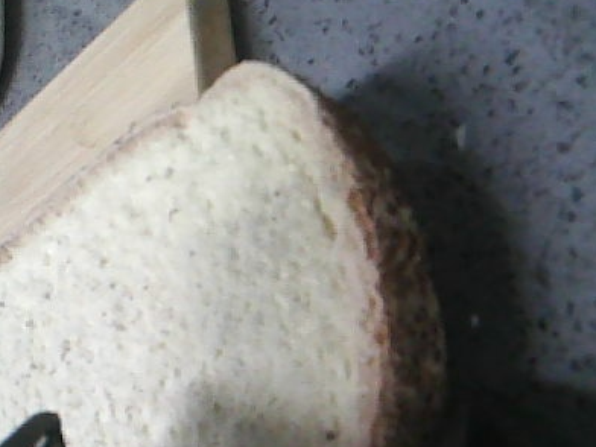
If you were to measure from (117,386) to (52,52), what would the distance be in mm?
184

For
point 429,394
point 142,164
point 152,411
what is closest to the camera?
point 429,394

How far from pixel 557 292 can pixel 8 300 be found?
0.133m

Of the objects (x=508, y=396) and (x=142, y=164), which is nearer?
(x=508, y=396)

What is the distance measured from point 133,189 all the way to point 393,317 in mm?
75

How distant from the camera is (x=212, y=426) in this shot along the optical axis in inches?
5.03

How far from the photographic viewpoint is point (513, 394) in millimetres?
128

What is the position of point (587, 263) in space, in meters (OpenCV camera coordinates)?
(0.048, 0.007, 0.126)

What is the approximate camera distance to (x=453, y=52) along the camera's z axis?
0.519 ft

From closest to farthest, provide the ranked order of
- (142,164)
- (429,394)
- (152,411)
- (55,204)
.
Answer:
(429,394) → (152,411) → (142,164) → (55,204)

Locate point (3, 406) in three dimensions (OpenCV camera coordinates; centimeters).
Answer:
(-7.1, 4.4, 17.6)

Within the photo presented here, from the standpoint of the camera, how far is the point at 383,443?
106 mm

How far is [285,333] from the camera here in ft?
0.402

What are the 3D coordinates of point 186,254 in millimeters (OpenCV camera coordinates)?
(-22, 6, 145)

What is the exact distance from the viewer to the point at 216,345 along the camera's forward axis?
132 millimetres

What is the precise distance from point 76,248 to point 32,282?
1.9cm

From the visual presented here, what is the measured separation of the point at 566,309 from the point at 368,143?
4.3 cm

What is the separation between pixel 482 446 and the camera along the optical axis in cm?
10.8

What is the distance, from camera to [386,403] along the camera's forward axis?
10.8 cm

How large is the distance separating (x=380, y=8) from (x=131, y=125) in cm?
7.5

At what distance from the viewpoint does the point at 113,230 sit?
16.5cm

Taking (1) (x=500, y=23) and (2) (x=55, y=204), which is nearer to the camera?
(1) (x=500, y=23)

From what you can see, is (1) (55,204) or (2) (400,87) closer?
(2) (400,87)
